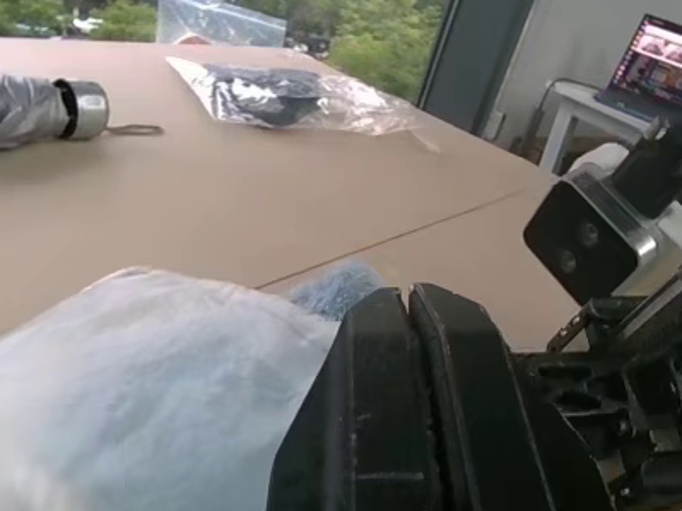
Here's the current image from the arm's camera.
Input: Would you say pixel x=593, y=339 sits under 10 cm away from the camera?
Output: no
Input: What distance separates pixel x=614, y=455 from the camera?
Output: Its depth is about 18.6 cm.
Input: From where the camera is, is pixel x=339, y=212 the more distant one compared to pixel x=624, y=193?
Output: yes
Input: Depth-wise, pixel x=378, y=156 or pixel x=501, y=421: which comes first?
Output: That would be pixel x=501, y=421.
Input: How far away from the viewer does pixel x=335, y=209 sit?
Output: The depth is 45.5 cm.
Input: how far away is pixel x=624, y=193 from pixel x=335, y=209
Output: It's about 26.2 cm.
